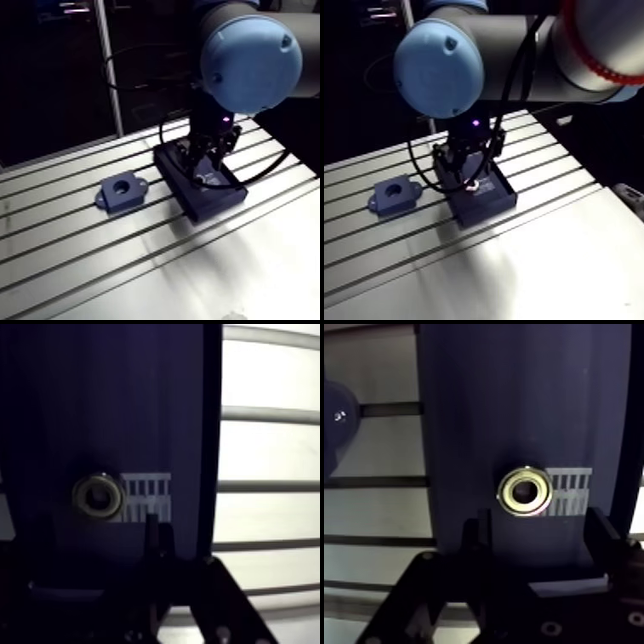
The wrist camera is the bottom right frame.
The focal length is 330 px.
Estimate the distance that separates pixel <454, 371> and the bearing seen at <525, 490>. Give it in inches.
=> About 3.3 in apart.
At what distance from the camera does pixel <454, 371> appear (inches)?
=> 7.0 in from the camera.
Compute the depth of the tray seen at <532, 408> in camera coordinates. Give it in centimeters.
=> Close to 18.7 cm.
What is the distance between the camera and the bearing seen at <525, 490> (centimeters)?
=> Roughly 20.6 cm.
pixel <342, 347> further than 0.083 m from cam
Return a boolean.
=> True
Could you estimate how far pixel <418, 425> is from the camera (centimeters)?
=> The camera is 19.7 cm from pixel <418, 425>.
